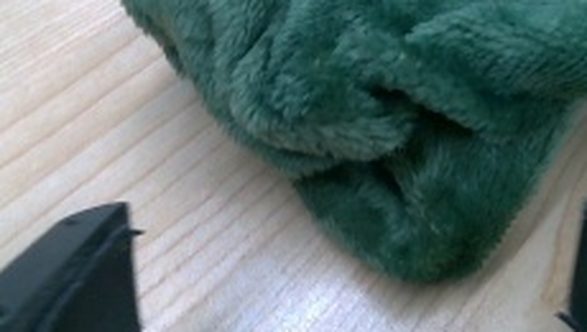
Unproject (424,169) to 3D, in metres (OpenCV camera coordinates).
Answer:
(0.026, 0.001, 0.109)

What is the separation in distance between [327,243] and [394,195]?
0.85 inches

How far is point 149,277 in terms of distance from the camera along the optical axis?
0.421ft

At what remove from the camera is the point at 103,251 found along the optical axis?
0.082m

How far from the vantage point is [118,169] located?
0.144 meters

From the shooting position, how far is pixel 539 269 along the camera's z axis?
124mm

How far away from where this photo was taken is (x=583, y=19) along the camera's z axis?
0.097m

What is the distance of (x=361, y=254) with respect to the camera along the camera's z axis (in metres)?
0.120

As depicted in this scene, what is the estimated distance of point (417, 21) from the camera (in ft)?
0.350

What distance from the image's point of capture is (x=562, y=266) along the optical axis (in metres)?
0.124

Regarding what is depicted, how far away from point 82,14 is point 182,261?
3.54 inches

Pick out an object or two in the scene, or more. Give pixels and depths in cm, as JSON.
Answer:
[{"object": "cloth", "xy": [394, 111], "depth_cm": 10.7}]

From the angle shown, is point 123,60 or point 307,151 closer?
point 307,151

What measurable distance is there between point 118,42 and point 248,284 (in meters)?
0.086

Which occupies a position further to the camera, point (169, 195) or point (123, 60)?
point (123, 60)

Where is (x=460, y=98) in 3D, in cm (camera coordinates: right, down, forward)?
(3.1, -1.2, 10.2)

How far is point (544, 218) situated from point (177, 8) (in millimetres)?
96

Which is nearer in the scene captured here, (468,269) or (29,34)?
(468,269)
